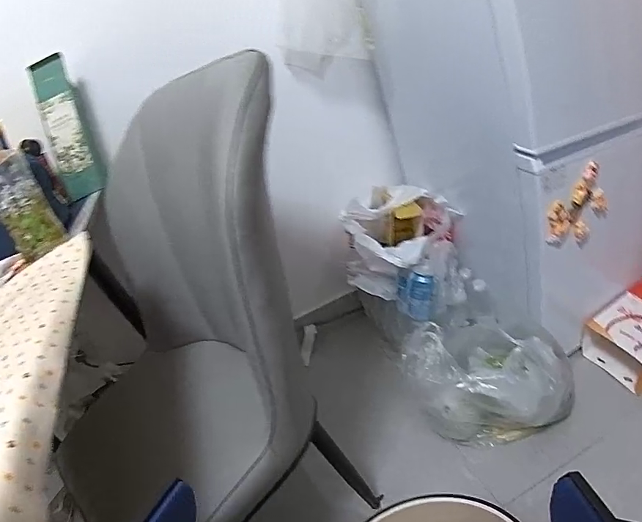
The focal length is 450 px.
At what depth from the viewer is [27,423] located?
0.996 feet

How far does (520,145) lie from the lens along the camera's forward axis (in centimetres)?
75.8

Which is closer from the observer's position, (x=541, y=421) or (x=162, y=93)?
(x=162, y=93)

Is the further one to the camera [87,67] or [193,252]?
[87,67]

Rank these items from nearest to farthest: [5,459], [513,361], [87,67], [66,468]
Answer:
[5,459] < [66,468] < [513,361] < [87,67]

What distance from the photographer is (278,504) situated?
95.6 centimetres

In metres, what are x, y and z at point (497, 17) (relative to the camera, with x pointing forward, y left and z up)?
(0.643, -0.276, 0.429)

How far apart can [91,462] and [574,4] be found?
1.171 m

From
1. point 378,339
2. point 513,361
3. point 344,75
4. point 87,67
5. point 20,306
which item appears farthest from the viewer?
point 378,339

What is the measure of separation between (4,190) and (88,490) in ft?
1.650

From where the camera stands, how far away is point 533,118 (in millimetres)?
698

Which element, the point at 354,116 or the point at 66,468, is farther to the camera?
the point at 354,116

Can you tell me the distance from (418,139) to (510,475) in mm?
830

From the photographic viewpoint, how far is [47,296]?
0.491 metres

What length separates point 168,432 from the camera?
65.2 centimetres

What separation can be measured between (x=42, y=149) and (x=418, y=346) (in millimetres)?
1001

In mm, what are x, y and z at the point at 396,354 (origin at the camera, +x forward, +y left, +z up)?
(1246, -213, -264)

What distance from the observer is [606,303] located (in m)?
0.995

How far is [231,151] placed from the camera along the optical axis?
1.540 feet

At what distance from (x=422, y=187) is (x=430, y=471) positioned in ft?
2.412

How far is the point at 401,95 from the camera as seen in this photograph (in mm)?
1066

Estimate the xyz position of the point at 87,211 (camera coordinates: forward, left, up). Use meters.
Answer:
(0.827, 0.472, 0.119)

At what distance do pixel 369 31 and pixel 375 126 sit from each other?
31.4cm
